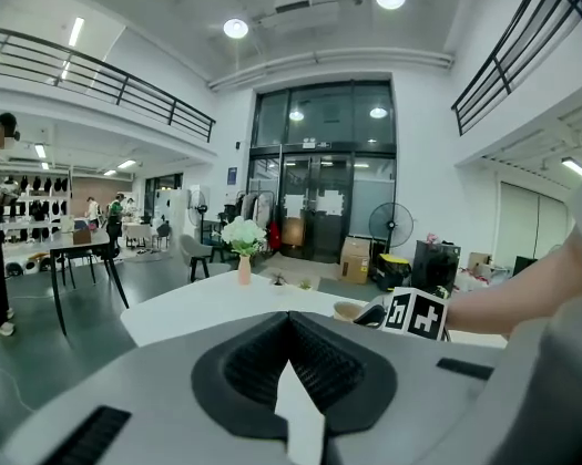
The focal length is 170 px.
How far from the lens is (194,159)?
4.385 m

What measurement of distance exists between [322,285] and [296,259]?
1.547 meters

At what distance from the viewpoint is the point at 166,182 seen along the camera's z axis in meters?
5.642

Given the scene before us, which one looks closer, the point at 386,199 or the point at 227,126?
the point at 386,199

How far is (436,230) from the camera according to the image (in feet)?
10.057

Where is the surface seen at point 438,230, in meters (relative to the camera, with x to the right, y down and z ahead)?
(3.247, -0.024, 3.046)

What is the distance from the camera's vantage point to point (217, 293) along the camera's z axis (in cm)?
61.3

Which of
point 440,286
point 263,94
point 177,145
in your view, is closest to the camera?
point 440,286

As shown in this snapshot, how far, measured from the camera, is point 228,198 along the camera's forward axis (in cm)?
463.6

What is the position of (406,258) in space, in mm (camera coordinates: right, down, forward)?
(2564, 587, 3331)

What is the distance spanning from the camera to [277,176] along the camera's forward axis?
4478mm

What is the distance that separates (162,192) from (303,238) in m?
5.618

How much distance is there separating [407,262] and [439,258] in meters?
0.617

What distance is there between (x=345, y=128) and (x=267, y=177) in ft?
8.090

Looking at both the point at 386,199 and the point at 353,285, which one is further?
the point at 386,199

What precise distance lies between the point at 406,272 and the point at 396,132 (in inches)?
126.53

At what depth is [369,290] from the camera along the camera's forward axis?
277.3 centimetres

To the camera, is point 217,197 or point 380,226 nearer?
point 380,226

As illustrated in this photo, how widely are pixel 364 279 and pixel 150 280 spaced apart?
3.910 metres

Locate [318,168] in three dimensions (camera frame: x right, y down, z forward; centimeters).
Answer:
(70.6, -161.6, 408.4)

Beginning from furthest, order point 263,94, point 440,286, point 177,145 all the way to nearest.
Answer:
point 263,94 > point 177,145 > point 440,286

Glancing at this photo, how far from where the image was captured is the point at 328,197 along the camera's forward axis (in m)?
4.064

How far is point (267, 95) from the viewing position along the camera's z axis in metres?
4.448
